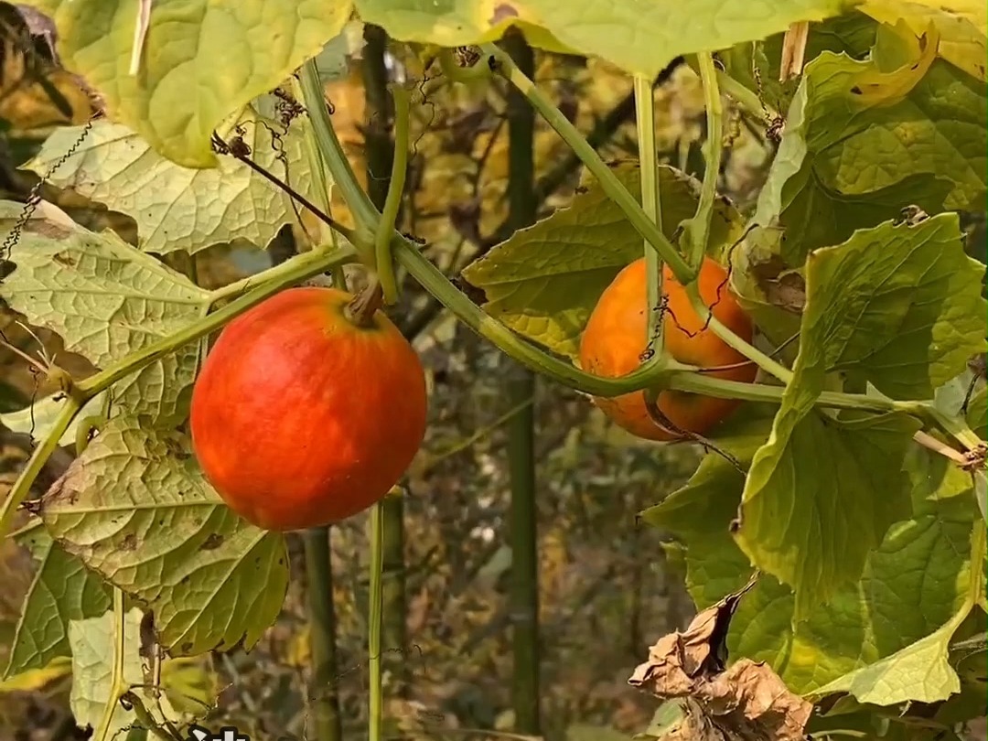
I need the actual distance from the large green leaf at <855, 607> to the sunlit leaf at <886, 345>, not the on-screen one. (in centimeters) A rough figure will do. Just about 16cm.
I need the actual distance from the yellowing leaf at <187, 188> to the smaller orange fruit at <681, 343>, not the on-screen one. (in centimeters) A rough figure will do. Just about 30cm.
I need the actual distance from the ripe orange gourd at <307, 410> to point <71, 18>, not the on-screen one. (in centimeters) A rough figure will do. Just about 20cm.
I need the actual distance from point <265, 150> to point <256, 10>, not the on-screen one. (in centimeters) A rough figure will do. Just about 34cm.
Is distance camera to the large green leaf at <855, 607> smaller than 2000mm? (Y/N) Y
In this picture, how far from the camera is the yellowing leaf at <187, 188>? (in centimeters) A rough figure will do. 95cm from the camera.
